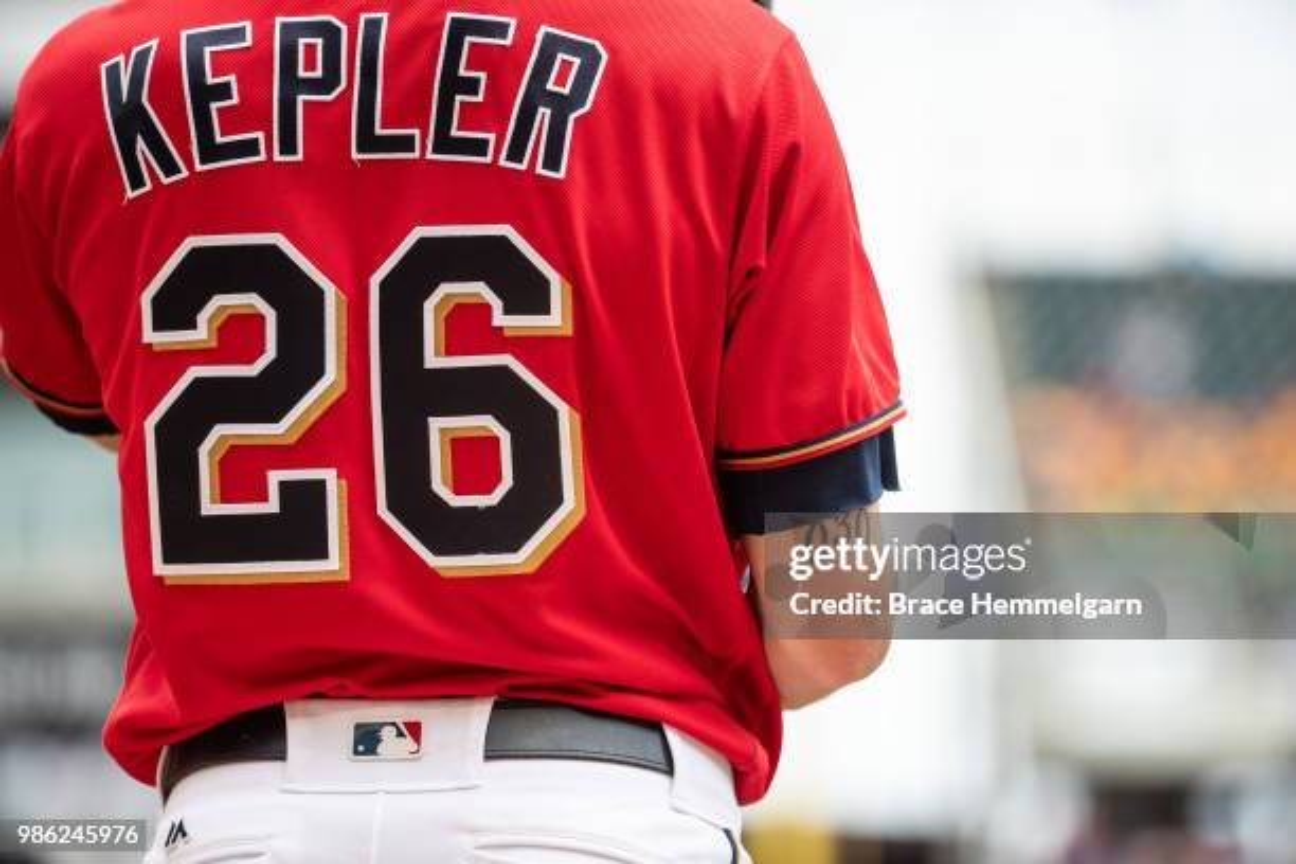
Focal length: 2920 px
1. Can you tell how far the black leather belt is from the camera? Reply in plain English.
Roughly 1.77 m.
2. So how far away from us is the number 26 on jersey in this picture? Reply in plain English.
The number 26 on jersey sits about 1.79 m away.
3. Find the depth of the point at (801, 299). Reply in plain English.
1.83 m.
